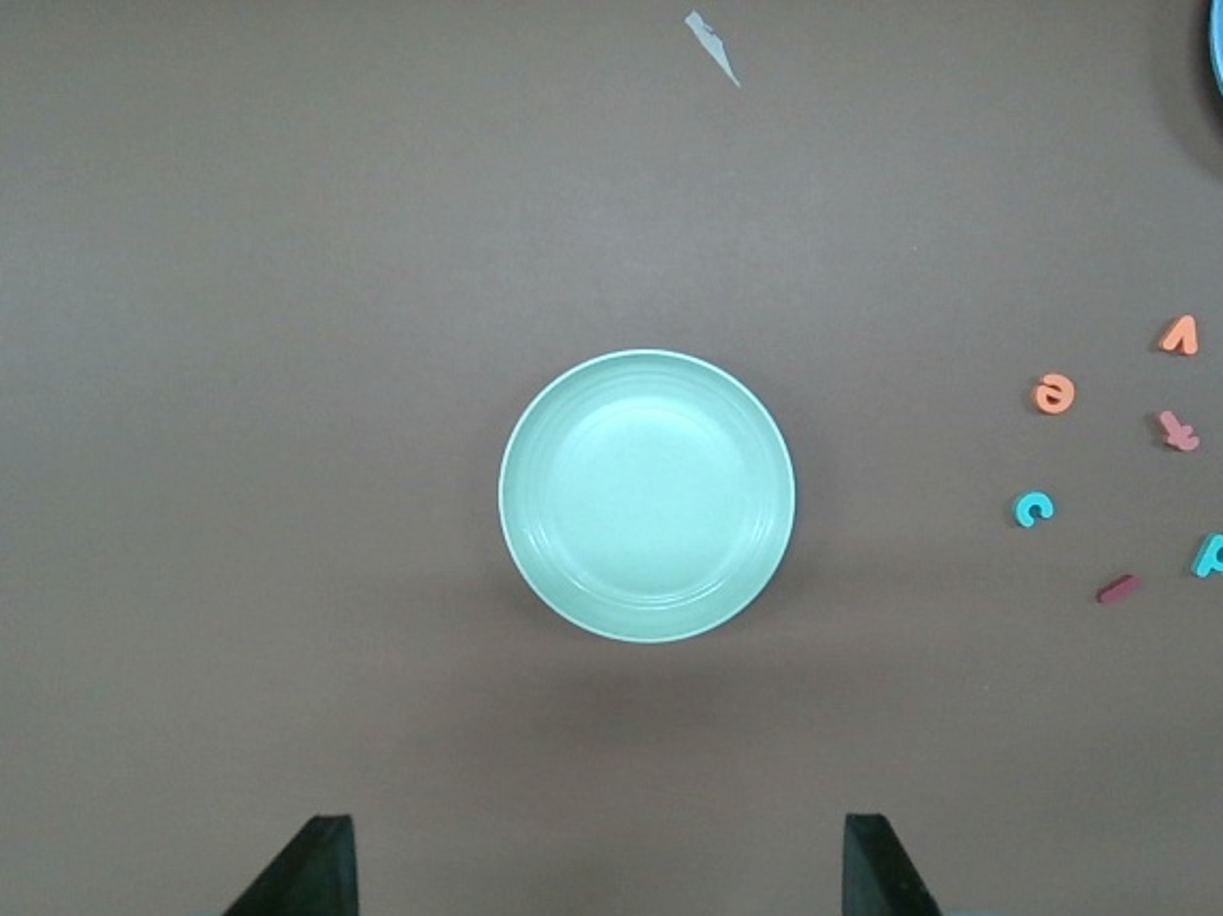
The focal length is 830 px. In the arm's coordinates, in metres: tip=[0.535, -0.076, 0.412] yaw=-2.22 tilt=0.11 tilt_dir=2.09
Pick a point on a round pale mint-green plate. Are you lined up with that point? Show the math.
Round pale mint-green plate: pixel (644, 469)
Going straight down, the gripper lands at: (665, 496)
Offset right in the image ≈ -0.015 m
Offset up in the image ≈ 0.019 m
Image right, in the arm's axes = (cos(yaw), sin(yaw)) = (cos(-2.22), sin(-2.22)) = (-0.605, -0.797)
Image up, in the arm's axes = (-sin(yaw), cos(yaw)) = (0.797, -0.605)
Move = offset right × image right + offset up × image up = -0.015 × (-0.605, -0.797) + 0.019 × (0.797, -0.605) = (0.024, 0.000) m
Target = tip + move = (0.535, -0.076) + (0.024, 0.000) = (0.559, -0.076) m
Distance to move = √(0.024² + 0.000²) = 0.024 m
Lined up (within 0.02 m)? 0.024 ≥ 0.02, so no
